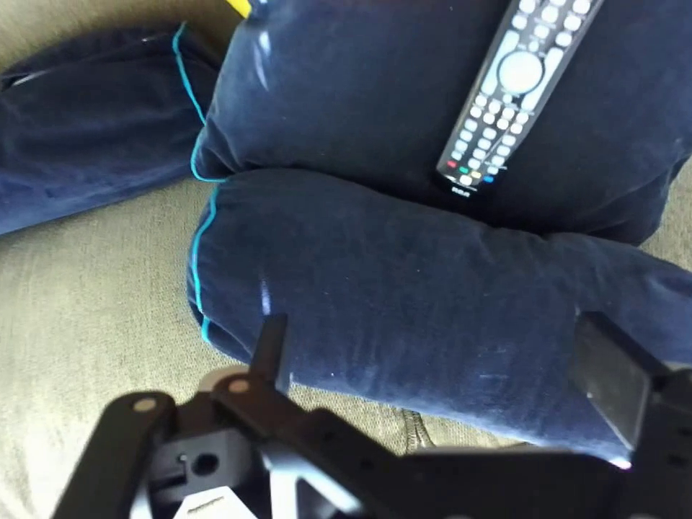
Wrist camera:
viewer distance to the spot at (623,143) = 39 centimeters.
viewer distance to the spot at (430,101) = 38 centimeters.
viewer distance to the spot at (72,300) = 60 centimeters.
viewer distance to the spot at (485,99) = 36 centimeters.
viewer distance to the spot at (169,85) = 57 centimeters.
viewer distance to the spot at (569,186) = 42 centimeters.
